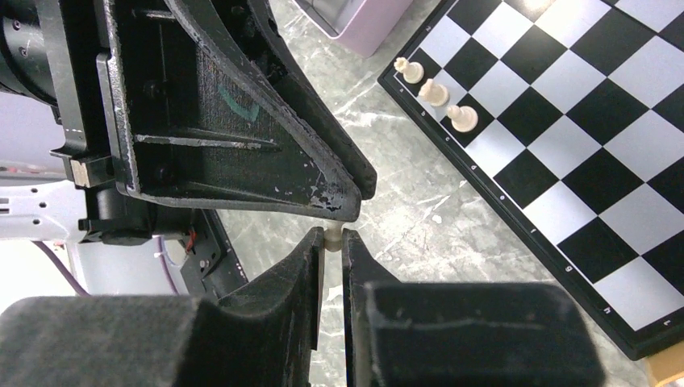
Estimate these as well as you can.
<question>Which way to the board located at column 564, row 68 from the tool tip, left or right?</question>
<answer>right</answer>
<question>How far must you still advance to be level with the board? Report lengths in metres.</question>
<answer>0.137 m</answer>
